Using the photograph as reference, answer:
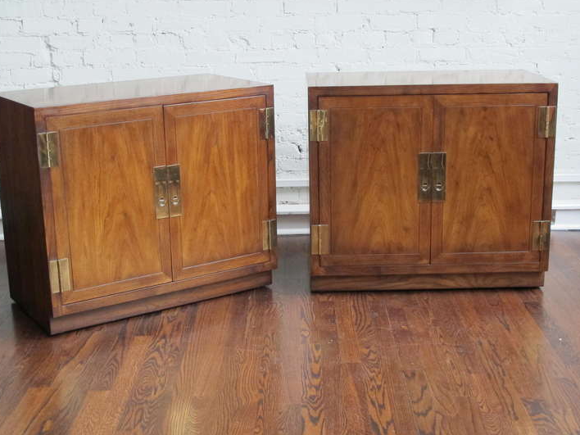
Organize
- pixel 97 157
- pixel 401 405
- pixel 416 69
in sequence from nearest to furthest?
pixel 401 405 < pixel 97 157 < pixel 416 69

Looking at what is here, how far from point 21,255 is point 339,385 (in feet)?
4.52

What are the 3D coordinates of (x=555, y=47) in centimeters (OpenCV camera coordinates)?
(131, -84, 446)

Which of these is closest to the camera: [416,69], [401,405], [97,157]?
[401,405]

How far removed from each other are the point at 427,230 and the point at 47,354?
1533 mm

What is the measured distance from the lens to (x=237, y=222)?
142 inches

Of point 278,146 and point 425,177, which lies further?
point 278,146

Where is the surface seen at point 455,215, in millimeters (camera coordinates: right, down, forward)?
(658, -10, 3594)

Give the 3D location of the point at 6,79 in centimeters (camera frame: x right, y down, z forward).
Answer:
(-139, -68, 443)

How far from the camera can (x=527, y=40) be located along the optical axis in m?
4.43

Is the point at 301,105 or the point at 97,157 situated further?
the point at 301,105

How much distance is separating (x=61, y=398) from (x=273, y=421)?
2.26 feet

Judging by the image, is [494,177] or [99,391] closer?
[99,391]

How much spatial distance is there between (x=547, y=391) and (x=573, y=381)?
0.12m

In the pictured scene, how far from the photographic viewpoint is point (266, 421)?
2.66m

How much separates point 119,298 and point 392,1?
201cm

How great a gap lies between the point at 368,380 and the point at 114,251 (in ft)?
3.57

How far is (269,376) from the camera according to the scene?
2952 millimetres

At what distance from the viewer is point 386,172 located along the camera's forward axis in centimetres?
355

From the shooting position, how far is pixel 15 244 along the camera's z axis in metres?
3.50

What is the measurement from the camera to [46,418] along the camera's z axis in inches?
106

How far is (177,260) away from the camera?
3.51 m

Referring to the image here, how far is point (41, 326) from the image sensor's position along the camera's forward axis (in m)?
3.41
